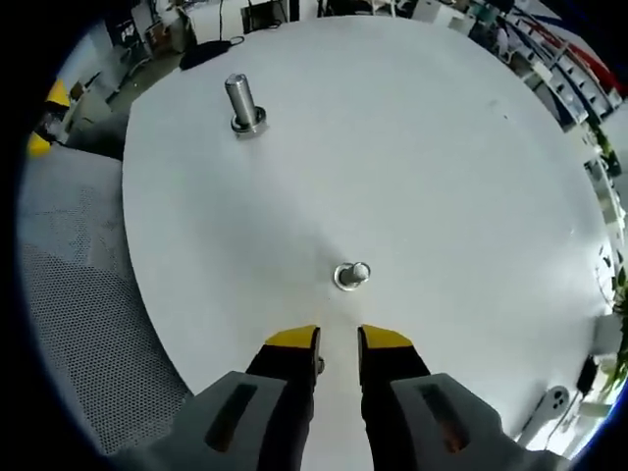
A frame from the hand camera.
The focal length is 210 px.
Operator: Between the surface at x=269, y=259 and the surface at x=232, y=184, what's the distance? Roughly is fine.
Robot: 3 in or so.
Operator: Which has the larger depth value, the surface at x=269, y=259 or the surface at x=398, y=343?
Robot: Farther: the surface at x=269, y=259
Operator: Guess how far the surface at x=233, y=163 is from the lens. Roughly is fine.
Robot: Somewhere near 7 in.
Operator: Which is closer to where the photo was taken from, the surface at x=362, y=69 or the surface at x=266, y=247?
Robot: The surface at x=266, y=247 is in front.
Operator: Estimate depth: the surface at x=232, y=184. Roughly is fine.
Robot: It's 7 in away.
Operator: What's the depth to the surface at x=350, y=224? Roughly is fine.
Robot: The depth is 6 in.
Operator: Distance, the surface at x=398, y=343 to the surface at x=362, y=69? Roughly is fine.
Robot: About 13 in.
